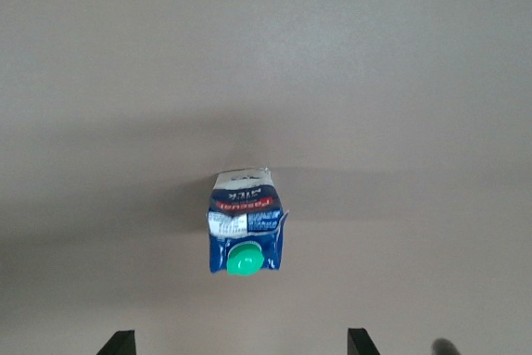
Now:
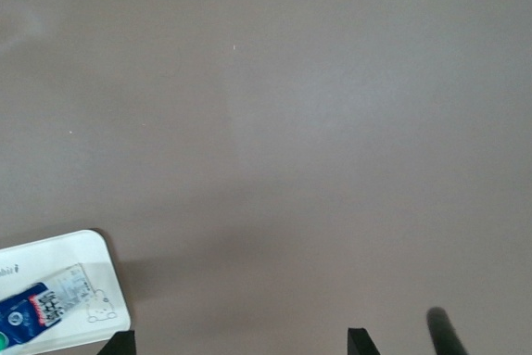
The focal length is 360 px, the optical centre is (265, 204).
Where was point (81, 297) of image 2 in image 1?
out of view
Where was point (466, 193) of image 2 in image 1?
[394, 184]
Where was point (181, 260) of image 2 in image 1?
[43, 226]
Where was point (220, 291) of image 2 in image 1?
[93, 266]
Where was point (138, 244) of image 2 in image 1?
out of view
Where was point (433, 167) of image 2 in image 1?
[361, 149]
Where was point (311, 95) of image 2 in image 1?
[219, 35]
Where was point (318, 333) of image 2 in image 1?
[208, 321]
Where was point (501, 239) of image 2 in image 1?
[424, 241]
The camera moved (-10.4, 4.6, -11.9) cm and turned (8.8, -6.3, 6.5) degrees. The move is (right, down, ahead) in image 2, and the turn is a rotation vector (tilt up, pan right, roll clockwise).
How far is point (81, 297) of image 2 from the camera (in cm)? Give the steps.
In image 1: out of view, so can't triangulate
Depth by eye ≈ 65.9 cm
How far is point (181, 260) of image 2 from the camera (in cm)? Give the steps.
In image 1: (43, 226)
Lens distortion: small
Corrected for the turn = (43, 226) rotated by (-8.8, 6.3, -6.5) degrees = (96, 302)
Parallax in x = 96 - 181 = -85 px
Pixels from centre = 96 - 265 = -169 px
Depth = (focal length × move right - pixels from centre × move ahead) / parallax = (360 × (-10.4) - (-169) × (-11.9)) / (-85) = (-3744 - 2011.1) / (-85) = -5755.1 / (-85) = 67.7 cm
